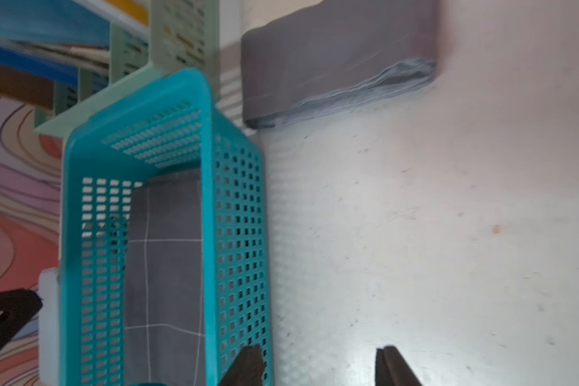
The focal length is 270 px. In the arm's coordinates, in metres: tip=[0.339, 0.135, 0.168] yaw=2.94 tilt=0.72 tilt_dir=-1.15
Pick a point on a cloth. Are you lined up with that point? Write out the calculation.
Cloth: pixel (349, 52)
Spot straight below the gripper: (410, 289)
Offset right in the picture ≈ -0.048 m
Offset up in the picture ≈ 0.205 m
Picture right, in the arm's axes = (cos(yaw), sin(yaw)) = (cos(2.94), sin(2.94)) = (-0.980, 0.200)
Picture up, in the arm's axes = (-sin(yaw), cos(yaw)) = (-0.200, -0.980)
Move = offset right · picture right + offset up · picture up = -0.048 · (-0.980, 0.200) + 0.205 · (-0.200, -0.980) = (0.006, -0.210) m
Target = tip + move = (0.339, 0.135) + (0.006, -0.210) = (0.345, -0.075) m
Length of the move = √(0.006² + (-0.210)²) = 0.210 m
Lined up (within 0.02 m)? 0.210 ≥ 0.02, so no
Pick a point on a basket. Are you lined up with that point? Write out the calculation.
Basket: pixel (164, 131)
Spot straight below the gripper: (410, 289)
Offset right in the picture ≈ -0.255 m
Offset up in the picture ≈ 0.151 m
Picture right, in the arm's axes = (cos(yaw), sin(yaw)) = (cos(2.94), sin(2.94)) = (-0.980, 0.200)
Picture up, in the arm's axes = (-sin(yaw), cos(yaw)) = (-0.200, -0.980)
Move = offset right · picture right + offset up · picture up = -0.255 · (-0.980, 0.200) + 0.151 · (-0.200, -0.980) = (0.220, -0.199) m
Target = tip + move = (0.339, 0.135) + (0.220, -0.199) = (0.559, -0.064) m
Length of the move = √(0.220² + (-0.199)²) = 0.297 m
Lined up (within 0.02 m)? 0.297 ≥ 0.02, so no
